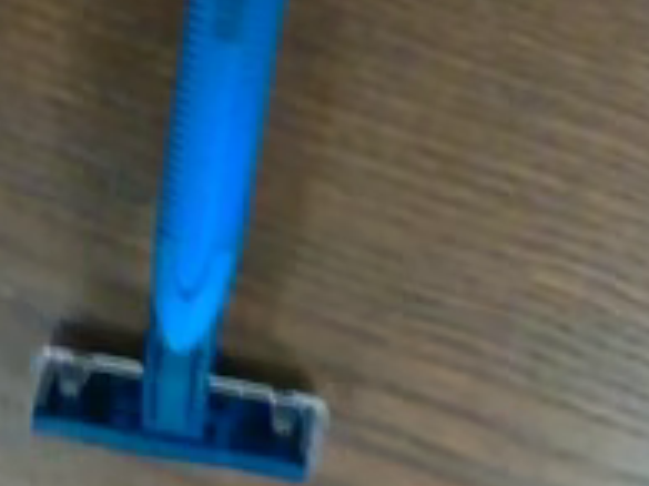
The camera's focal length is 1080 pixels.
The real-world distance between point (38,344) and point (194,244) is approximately 0.04 metres.
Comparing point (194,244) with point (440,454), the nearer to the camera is point (194,244).
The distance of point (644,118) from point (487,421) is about 0.05 metres.
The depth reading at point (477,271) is 0.15 metres.
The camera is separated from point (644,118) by 0.14 metres.
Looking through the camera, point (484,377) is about 0.16 metres away.
